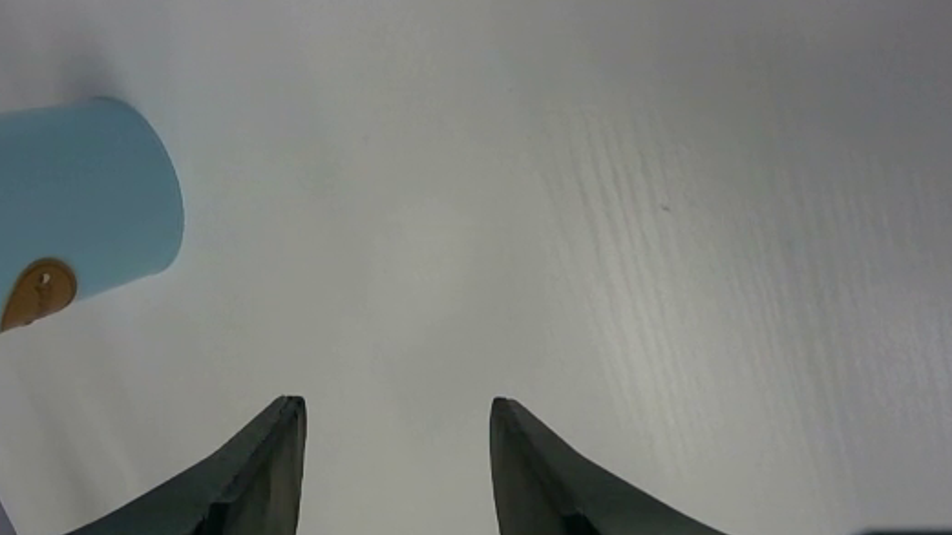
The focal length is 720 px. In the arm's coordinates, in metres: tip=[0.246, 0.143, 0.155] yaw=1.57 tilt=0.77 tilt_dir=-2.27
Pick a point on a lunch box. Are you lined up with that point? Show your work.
Lunch box: pixel (15, 240)
Where the gripper would land if lowered vertically: (634, 247)
Offset right in the picture: about -0.243 m
Offset up in the picture: about -0.014 m
Picture right, in the arm's axes = (cos(yaw), sin(yaw)) = (cos(1.57), sin(1.57)) = (0.001, 1.000)
Picture up, in the arm's axes = (-sin(yaw), cos(yaw)) = (-1.000, 0.001)
Move = offset right * picture right + offset up * picture up = -0.243 * (0.001, 1.000) + (-0.014) * (-1.000, 0.001) = (0.014, -0.243) m
Target = tip + move = (0.246, 0.143) + (0.014, -0.243) = (0.260, -0.100) m
Distance to move = sqrt(0.014^2 + (-0.243)^2) = 0.243 m
Lined up (within 0.02 m)? 0.243 >= 0.02, so no
